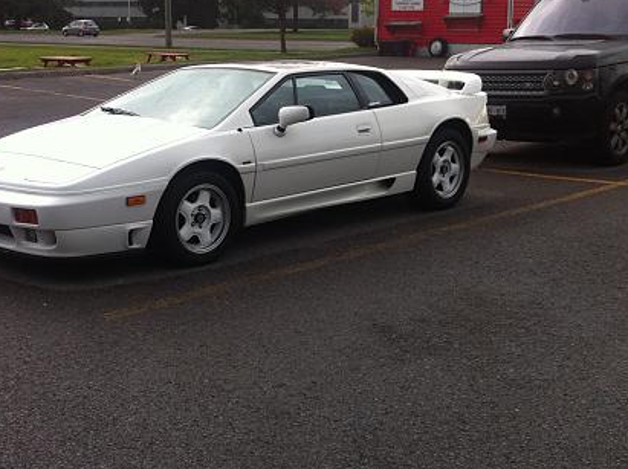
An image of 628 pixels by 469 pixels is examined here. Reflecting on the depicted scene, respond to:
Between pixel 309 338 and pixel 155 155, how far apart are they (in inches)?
66.9

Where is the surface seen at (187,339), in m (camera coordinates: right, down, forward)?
(-0.65, 0.54, 4.68)

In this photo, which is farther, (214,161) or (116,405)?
(214,161)

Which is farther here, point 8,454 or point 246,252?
point 246,252

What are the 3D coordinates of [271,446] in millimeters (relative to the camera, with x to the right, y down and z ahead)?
(-167, 825, 3546)

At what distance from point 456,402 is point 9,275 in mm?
3153

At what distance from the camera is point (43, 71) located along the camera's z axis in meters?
22.9

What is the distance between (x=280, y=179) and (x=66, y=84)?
50.7 ft

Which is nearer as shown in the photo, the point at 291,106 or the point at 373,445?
the point at 373,445

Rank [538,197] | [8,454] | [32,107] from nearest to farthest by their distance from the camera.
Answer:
[8,454]
[538,197]
[32,107]

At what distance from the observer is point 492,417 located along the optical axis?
3.81 metres

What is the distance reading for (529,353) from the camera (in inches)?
178

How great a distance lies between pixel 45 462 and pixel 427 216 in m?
4.76

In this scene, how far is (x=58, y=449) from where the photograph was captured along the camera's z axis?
3.50 m

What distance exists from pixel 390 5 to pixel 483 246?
2801 cm

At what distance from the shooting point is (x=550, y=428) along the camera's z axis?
3.71 metres

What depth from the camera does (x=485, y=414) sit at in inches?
151

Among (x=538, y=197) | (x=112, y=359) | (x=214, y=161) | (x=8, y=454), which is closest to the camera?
(x=8, y=454)

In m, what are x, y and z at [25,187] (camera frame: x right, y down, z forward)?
(-1.75, -0.29, 5.45)

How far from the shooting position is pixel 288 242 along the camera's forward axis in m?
6.79

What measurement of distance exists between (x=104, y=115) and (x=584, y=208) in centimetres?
414

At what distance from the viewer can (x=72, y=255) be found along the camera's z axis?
5.44 meters

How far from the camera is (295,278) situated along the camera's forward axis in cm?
582
